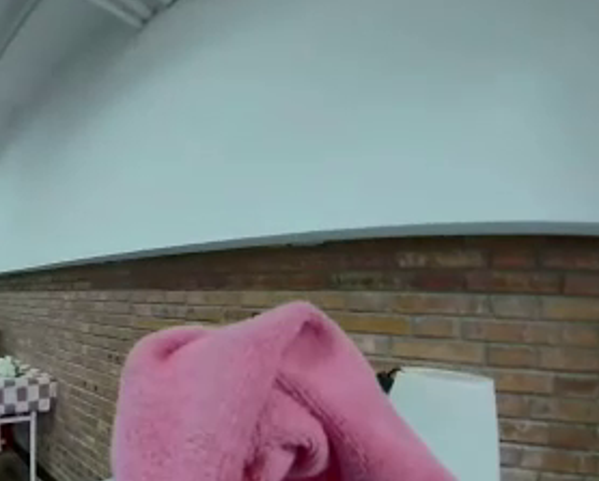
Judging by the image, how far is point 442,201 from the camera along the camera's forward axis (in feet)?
2.394

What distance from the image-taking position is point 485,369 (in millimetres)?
707

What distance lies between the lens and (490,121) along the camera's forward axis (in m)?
0.730

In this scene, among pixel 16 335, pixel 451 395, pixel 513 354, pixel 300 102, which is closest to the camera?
pixel 451 395

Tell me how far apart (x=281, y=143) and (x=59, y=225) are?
129.7cm

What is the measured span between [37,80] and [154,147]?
2112mm

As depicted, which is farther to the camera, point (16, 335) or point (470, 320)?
point (16, 335)

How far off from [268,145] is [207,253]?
42.8 centimetres

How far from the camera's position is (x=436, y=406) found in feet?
1.232

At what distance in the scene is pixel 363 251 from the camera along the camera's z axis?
0.908 m

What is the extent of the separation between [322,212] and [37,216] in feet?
5.836

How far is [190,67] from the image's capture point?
1225 mm

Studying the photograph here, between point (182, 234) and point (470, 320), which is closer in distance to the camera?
point (470, 320)

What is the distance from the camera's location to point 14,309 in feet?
5.861

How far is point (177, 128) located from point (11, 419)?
1.657 meters

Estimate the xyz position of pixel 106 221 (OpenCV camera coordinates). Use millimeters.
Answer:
(-803, -111, 1229)

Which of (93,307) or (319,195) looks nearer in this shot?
(319,195)

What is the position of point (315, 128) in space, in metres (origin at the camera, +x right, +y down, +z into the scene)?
(0.049, -0.307, 0.913)

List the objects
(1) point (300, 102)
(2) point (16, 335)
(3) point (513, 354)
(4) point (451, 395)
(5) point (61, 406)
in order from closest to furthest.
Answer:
(4) point (451, 395), (3) point (513, 354), (1) point (300, 102), (5) point (61, 406), (2) point (16, 335)

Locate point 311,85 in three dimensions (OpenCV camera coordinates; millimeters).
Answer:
(46, -454, 956)

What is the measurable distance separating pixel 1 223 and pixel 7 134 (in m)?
1.090

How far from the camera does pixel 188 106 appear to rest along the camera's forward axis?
1168mm

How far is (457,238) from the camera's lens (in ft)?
2.685
